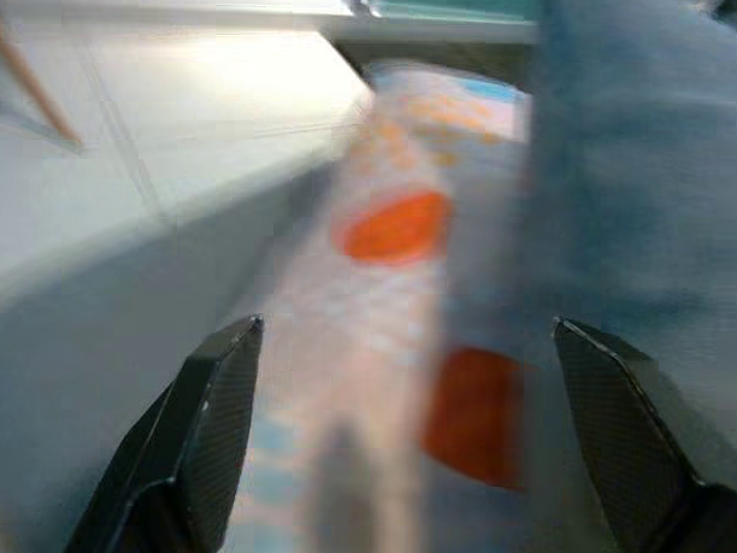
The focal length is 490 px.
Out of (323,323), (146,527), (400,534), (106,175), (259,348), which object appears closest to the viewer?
(146,527)

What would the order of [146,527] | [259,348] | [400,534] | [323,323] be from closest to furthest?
[146,527], [259,348], [400,534], [323,323]

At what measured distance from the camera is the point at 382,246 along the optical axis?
24.7cm

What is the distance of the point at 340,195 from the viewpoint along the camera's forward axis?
29.2cm

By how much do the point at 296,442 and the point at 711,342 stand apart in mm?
132

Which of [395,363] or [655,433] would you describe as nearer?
[655,433]

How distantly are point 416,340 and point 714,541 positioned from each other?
0.142m

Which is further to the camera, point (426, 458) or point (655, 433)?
point (426, 458)

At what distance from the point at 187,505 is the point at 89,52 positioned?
1.253m

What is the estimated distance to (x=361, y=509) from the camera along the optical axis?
0.164 m

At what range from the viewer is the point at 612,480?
86 mm

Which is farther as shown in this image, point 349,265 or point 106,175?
point 106,175

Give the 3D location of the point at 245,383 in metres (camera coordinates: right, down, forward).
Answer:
(-0.025, 0.021, 0.097)

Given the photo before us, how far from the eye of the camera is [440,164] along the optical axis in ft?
0.936

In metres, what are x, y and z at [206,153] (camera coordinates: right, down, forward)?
(-0.325, -0.247, 0.965)

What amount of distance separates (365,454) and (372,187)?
15.9 centimetres

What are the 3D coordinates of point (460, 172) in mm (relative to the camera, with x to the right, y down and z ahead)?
(52, -60, 277)

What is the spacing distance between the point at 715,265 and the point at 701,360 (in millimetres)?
25

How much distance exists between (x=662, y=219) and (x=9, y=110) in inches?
43.85

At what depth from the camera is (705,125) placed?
0.150 m

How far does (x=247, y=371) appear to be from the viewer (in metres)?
0.099

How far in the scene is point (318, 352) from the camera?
0.206m

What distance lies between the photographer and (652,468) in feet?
0.247
